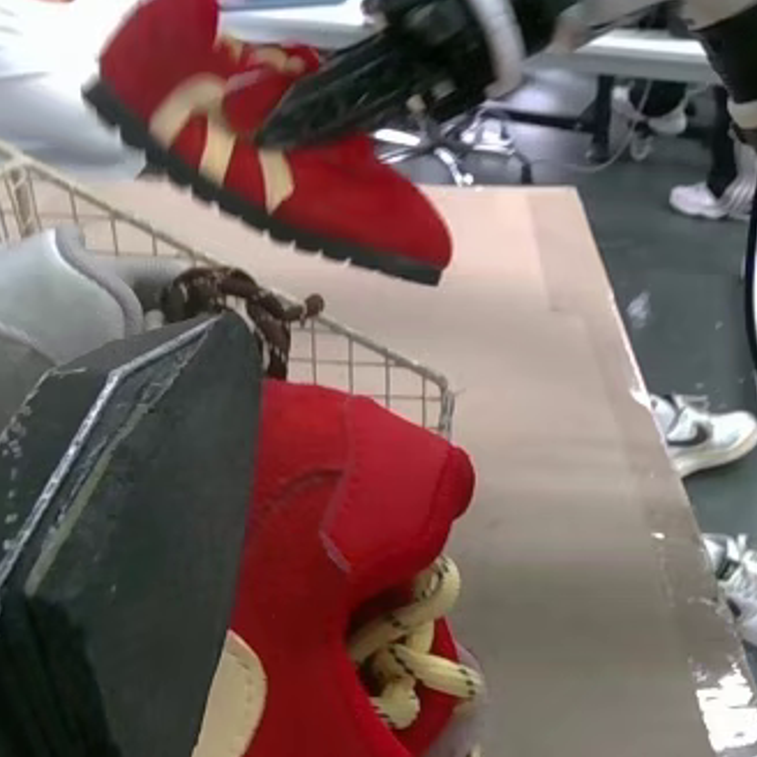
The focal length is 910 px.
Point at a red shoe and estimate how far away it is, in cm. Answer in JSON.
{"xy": [181, 88], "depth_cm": 33.1}
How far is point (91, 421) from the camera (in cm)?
6.8
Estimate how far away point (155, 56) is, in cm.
32.8
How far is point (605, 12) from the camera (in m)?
0.376
